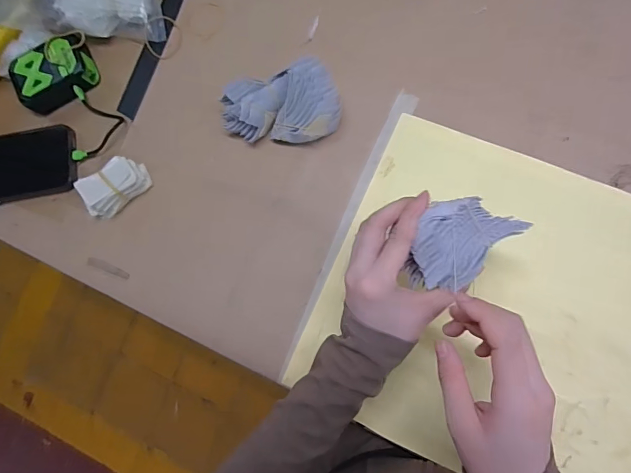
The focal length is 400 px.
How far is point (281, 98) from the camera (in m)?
0.399
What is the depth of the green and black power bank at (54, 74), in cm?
48.0
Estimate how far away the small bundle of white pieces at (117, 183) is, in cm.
45.2
